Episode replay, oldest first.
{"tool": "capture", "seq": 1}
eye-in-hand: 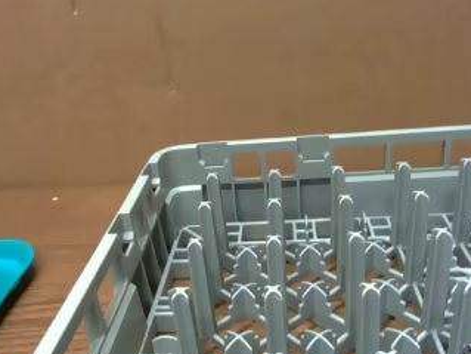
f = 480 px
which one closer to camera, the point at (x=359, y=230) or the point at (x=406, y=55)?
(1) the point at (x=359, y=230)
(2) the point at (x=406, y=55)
(1)
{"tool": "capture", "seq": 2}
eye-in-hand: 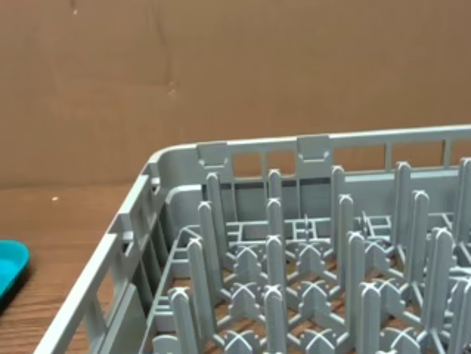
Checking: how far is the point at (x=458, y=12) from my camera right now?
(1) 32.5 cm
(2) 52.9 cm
(2)
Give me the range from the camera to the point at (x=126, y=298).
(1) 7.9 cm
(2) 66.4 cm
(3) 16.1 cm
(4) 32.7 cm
(4)
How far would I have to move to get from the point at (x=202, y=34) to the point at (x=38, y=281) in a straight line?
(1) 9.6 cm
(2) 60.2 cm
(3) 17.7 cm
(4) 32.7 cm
(4)
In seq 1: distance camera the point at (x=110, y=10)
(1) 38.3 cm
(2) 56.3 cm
(2)
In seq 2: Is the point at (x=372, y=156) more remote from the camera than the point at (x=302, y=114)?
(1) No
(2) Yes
(1)
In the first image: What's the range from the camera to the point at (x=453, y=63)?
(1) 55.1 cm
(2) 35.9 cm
(1)
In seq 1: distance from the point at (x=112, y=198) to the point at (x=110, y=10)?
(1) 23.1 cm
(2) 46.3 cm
(1)
